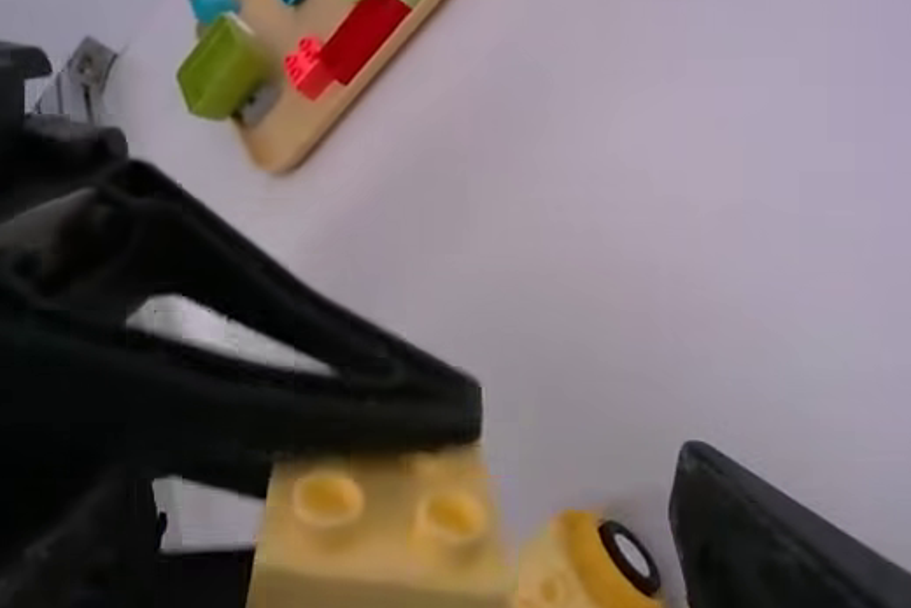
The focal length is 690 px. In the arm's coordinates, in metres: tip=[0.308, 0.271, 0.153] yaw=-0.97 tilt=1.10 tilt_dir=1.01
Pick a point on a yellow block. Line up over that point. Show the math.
Yellow block: pixel (379, 561)
Spot straight below the gripper: (413, 486)
Offset right in the image ≈ 0.004 m
Offset up in the image ≈ -0.010 m
Image right, in the arm's axes = (cos(yaw), sin(yaw)) = (cos(-0.97), sin(-0.97)) = (0.565, -0.825)
Image up, in the arm's axes = (-sin(yaw), cos(yaw)) = (0.825, 0.565)
Move = offset right × image right + offset up × image up = 0.004 × (0.565, -0.825) + (-0.010) × (0.825, 0.565) = (-0.006, -0.009) m
Target = tip + move = (0.308, 0.271) + (-0.006, -0.009) = (0.302, 0.262) m
Distance to move = √((-0.006)² + (-0.009)²) = 0.011 m
Lined up before moving (within 0.02 m)? 0.011 < 0.02, so yes
